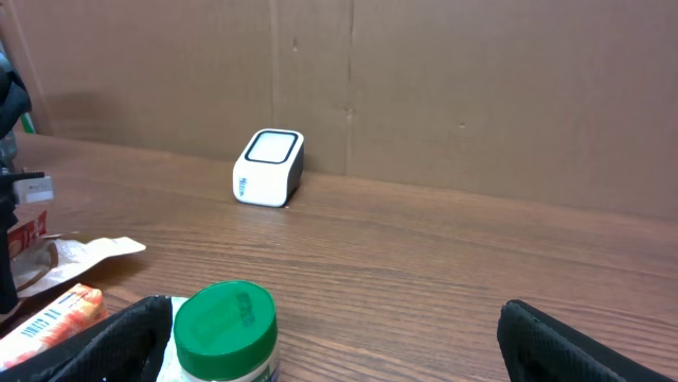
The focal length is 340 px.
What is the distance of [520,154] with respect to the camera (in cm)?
55.0

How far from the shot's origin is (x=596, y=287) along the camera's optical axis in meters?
0.386

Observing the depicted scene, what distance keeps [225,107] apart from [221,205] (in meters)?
0.233

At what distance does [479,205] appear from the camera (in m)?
0.559

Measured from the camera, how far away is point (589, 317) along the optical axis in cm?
34.2

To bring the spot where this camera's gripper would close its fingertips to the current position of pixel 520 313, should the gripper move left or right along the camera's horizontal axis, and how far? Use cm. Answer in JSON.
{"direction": "right", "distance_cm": 4.6}

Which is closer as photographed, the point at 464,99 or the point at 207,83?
the point at 464,99

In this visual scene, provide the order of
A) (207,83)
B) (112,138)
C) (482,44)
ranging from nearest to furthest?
(482,44), (207,83), (112,138)

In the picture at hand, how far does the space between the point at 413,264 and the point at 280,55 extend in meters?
0.419

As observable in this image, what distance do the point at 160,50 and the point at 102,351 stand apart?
0.732m

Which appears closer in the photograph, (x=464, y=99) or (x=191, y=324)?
(x=191, y=324)

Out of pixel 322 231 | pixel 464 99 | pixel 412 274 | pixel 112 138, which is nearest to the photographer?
pixel 412 274

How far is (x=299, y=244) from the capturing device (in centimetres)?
44.5

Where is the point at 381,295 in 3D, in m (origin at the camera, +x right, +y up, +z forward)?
(0.049, -0.112, 0.365)

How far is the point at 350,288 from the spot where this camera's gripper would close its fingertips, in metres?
0.289

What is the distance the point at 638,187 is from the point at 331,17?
545 millimetres

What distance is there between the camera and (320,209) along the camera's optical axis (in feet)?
1.739

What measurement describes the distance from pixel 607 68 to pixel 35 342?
2.277 feet

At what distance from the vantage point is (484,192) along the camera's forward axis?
590mm

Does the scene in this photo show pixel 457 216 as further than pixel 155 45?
No

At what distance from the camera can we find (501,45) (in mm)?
499

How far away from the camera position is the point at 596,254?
17.48 inches

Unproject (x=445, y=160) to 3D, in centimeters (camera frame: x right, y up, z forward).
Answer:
(18.7, 5.0, 58.8)

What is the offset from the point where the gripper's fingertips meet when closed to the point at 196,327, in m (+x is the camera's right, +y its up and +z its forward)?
(-0.089, -0.053, 0.123)

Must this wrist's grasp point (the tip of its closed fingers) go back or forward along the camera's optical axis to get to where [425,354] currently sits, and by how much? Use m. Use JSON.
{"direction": "forward", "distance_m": 0.204}

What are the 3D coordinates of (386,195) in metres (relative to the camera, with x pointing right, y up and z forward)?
(0.085, -0.010, 0.583)

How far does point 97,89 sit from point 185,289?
623 millimetres
